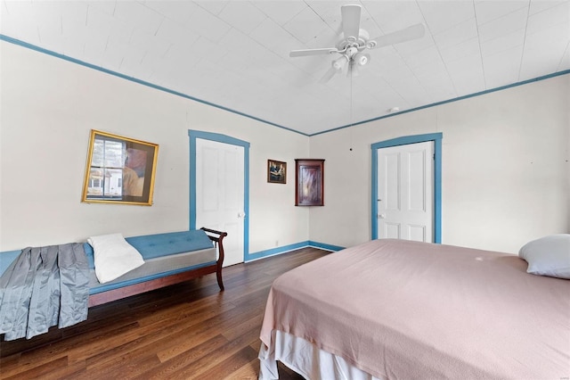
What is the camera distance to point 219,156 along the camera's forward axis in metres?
3.63

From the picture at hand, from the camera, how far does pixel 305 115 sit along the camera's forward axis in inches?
157

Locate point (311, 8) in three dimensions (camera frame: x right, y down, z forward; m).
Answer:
(0.20, -1.41, 1.69)

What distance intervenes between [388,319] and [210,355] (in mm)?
1451

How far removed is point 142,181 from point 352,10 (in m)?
2.88

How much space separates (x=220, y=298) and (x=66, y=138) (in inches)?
96.2

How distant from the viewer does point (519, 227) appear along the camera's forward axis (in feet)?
9.17

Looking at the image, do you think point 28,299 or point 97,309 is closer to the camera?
point 28,299

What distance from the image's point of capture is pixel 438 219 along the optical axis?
11.0ft

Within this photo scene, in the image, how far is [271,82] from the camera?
2838 millimetres

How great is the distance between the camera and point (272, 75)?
2.66 metres

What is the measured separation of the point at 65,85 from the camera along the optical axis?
7.70ft

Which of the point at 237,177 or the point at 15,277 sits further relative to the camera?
the point at 237,177

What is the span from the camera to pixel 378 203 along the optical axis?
404 centimetres

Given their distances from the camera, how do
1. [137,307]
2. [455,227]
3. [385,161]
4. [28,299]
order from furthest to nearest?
1. [385,161]
2. [455,227]
3. [137,307]
4. [28,299]

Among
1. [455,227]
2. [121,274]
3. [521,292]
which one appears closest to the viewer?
[521,292]

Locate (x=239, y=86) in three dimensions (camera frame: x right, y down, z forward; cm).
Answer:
(-62, -140, 293)

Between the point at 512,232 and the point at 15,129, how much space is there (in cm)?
574

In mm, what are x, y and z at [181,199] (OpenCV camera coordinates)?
(-1519, 137, 3188)

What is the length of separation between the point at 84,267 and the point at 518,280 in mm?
3196

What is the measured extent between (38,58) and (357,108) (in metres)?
4.00

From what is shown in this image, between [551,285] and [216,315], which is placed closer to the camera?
[551,285]

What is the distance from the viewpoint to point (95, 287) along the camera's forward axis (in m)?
1.90
